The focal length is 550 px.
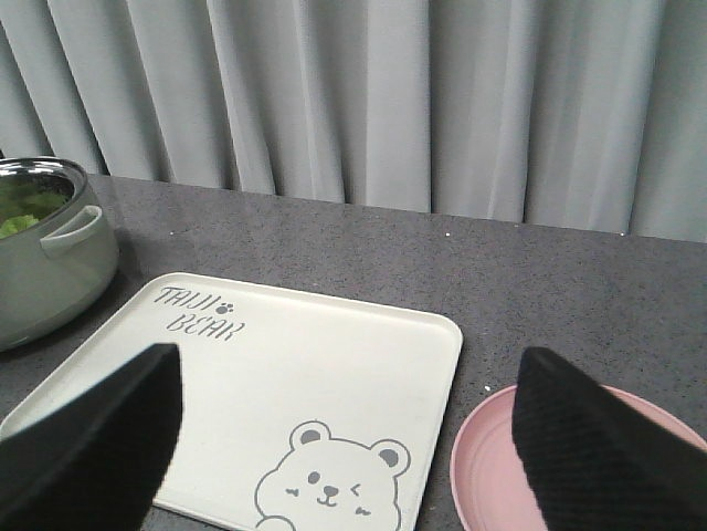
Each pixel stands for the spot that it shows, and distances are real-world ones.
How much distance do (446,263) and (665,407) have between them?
283mm

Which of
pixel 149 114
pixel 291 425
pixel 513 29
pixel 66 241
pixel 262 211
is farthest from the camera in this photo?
pixel 149 114

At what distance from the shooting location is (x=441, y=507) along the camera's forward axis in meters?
0.414

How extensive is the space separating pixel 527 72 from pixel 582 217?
209 millimetres

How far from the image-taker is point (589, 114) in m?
0.663

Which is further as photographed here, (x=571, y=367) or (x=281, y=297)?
(x=281, y=297)

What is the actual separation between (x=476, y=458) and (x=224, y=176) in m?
0.633

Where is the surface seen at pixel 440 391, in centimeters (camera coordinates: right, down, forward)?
(7.8, 12.7, 49.6)

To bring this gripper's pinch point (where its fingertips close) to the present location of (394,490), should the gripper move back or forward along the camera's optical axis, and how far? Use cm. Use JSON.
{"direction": "forward", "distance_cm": 30.4}

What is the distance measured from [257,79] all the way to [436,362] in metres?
0.489

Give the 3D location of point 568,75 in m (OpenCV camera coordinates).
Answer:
(0.253, -0.206, 0.652)

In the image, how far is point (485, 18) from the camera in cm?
64.4

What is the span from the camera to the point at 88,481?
0.080 meters

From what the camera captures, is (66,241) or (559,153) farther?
(559,153)

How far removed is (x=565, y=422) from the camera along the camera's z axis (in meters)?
0.099

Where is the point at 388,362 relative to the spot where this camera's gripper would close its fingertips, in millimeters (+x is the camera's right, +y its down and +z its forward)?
(33, 79, 414)

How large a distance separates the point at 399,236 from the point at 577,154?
247 mm

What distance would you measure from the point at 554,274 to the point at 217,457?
422mm

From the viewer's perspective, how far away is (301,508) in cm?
41.7

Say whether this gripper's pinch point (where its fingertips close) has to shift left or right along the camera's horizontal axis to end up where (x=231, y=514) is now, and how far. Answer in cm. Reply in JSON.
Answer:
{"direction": "left", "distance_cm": 9.2}

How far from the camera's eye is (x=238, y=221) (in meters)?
0.806

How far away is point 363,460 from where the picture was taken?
0.448 meters

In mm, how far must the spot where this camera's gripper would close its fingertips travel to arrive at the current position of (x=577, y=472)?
47

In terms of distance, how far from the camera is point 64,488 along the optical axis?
0.238ft

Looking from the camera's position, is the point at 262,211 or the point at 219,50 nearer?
the point at 219,50

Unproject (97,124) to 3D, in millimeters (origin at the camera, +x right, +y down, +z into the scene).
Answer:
(-424, -208, 914)

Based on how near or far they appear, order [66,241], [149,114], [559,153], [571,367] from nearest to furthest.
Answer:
[571,367], [66,241], [559,153], [149,114]
